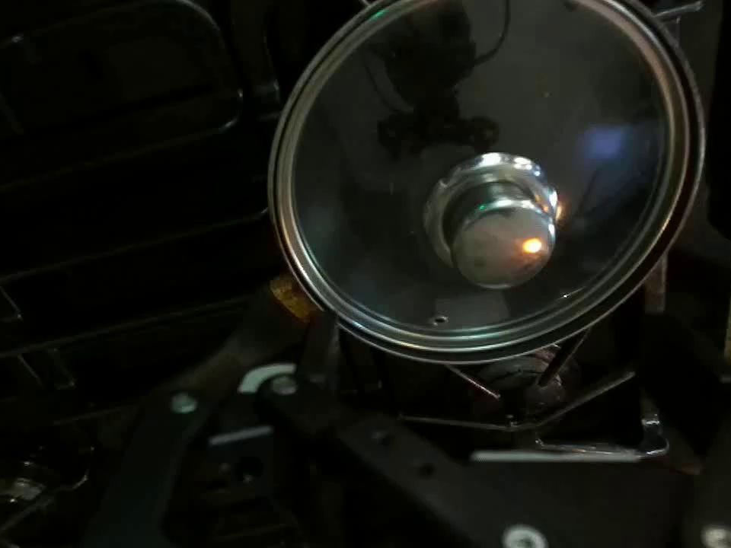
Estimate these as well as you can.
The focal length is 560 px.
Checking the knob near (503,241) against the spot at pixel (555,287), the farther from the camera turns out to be the spot at pixel (555,287).
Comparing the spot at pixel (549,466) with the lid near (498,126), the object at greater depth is the lid near (498,126).
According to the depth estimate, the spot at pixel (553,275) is 305 millimetres from the camera.
